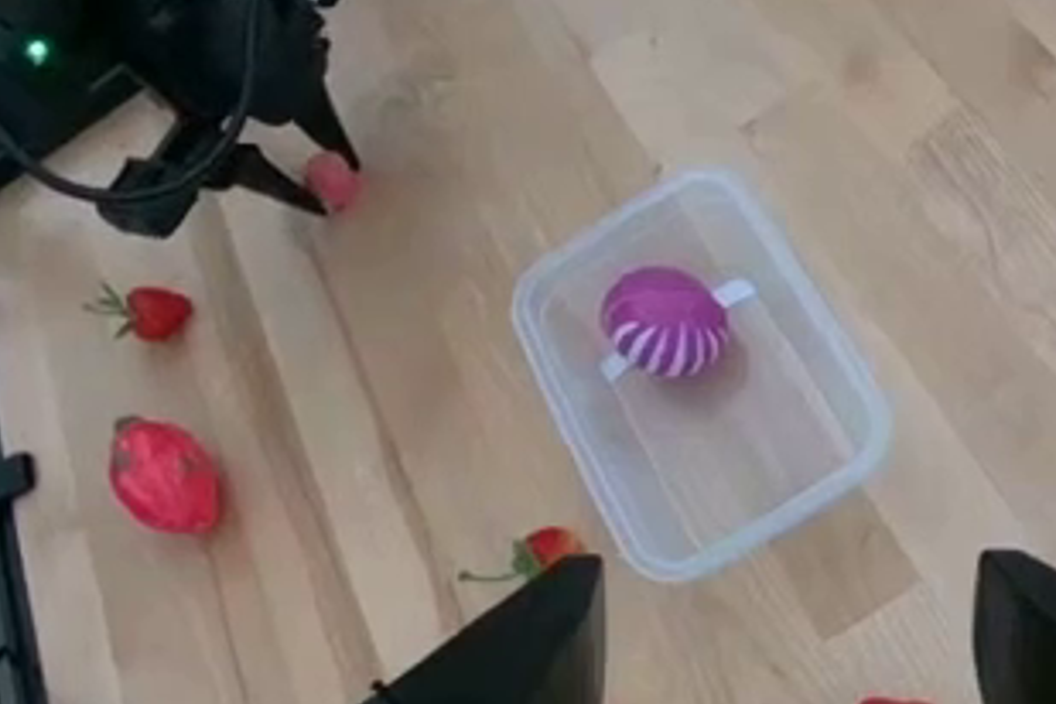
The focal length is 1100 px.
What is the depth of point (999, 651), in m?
0.099
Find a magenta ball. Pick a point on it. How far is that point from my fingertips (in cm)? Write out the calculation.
Where the fingertips would meet: pixel (786, 600), depth ≈ 10.9 cm
Magenta ball: pixel (664, 319), depth ≈ 48.6 cm
Ahead = object depth - fingertip depth = 48.6 - 10.9 = 37.7 cm
Right of the fingertips ≈ -1.7 cm
Down from the fingertips ≈ -5.9 cm
Total distance = √(ahead² + right² + down²) = √(37.7² + (-1.7)² + (-5.9)²) = 38.2 cm
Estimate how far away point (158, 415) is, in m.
0.628
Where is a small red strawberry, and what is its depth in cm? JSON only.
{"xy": [155, 305], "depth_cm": 63.2}
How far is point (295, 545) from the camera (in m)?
0.563
